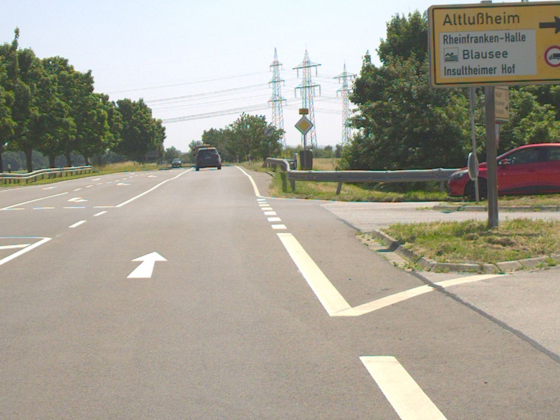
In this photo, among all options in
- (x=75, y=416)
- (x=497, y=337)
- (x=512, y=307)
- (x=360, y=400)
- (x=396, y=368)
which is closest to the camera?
(x=75, y=416)

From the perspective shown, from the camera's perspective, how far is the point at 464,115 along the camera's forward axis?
2863 inches

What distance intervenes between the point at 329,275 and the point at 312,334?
20.0ft

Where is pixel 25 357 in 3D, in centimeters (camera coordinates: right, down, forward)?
(-187, 108, 1264)

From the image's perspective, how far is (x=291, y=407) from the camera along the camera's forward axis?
10.1 metres

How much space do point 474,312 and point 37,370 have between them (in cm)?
539

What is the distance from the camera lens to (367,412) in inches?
395

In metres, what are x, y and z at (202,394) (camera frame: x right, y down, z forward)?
(-0.48, 1.13, 10.64)

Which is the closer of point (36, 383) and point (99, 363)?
point (36, 383)

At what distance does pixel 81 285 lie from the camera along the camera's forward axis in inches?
754

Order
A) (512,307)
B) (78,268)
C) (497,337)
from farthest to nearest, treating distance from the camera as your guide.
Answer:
(78,268) > (512,307) > (497,337)

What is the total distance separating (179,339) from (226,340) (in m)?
0.39

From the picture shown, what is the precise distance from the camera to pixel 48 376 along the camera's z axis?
1146 centimetres

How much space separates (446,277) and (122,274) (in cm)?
389

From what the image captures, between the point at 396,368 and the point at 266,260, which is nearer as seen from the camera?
the point at 396,368

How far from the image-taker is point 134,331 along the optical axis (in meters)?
14.3

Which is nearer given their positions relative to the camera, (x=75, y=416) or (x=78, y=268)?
(x=75, y=416)

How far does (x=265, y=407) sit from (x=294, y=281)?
9.38 metres

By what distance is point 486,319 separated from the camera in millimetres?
15281

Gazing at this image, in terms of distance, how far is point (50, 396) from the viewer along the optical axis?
34.6ft

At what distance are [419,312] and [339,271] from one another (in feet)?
16.3

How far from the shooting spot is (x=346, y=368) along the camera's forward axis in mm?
12014

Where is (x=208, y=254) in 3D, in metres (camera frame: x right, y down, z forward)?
(-1.00, 0.62, 24.05)
